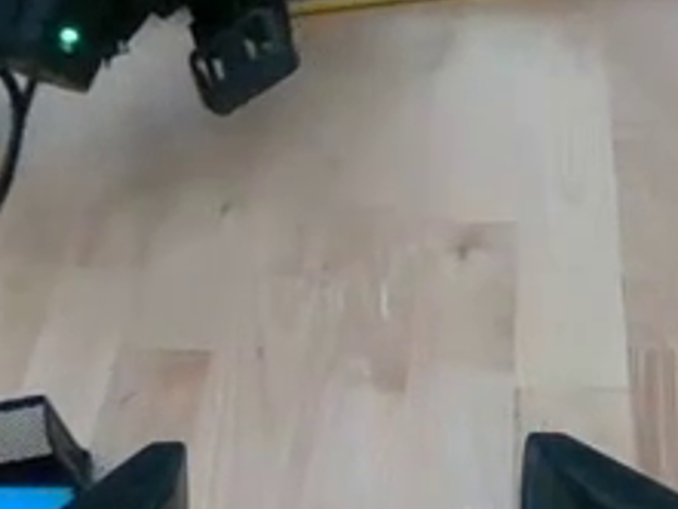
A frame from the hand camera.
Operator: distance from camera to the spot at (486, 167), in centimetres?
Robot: It's roughly 53.1 cm from the lens.
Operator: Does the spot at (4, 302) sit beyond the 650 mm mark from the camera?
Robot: No.
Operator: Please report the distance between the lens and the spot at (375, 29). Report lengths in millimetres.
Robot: Approximately 624 mm.
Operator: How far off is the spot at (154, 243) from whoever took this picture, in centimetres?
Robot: Depth: 53.0 cm.
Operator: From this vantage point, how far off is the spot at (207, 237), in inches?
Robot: About 20.8 in from the camera.
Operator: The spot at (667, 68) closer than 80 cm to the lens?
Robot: Yes.
